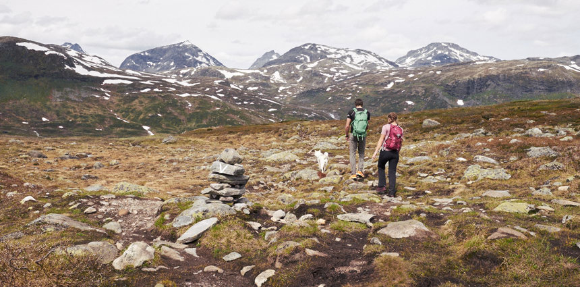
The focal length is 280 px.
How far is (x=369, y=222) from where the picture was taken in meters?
9.12

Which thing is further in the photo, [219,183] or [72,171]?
[72,171]

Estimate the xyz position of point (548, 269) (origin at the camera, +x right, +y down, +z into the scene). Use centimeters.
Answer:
(462, 224, 507)

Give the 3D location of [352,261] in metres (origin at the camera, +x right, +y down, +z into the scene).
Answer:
(1.49, 2.80, 6.78)

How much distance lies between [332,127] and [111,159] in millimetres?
34022

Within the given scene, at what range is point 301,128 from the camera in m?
54.6

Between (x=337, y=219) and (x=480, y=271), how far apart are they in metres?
4.57

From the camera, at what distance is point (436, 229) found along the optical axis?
806cm

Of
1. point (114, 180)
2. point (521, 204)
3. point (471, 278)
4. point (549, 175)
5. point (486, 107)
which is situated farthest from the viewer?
point (486, 107)

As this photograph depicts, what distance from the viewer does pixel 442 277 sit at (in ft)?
18.1

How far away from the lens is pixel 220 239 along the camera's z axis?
845cm

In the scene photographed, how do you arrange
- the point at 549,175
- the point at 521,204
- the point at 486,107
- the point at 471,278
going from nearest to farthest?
the point at 471,278, the point at 521,204, the point at 549,175, the point at 486,107

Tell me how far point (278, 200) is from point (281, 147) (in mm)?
23122

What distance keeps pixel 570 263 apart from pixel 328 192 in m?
10.2

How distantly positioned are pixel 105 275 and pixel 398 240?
7050mm

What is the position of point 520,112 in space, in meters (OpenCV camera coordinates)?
(33.37, -4.48, 41.00)

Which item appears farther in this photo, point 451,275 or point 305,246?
point 305,246

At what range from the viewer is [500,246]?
6.02 metres

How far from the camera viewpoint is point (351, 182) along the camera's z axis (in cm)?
1546

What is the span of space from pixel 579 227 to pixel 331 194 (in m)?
8.96

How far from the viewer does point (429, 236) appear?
760cm

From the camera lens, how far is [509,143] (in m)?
19.4

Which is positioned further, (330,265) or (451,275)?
(330,265)
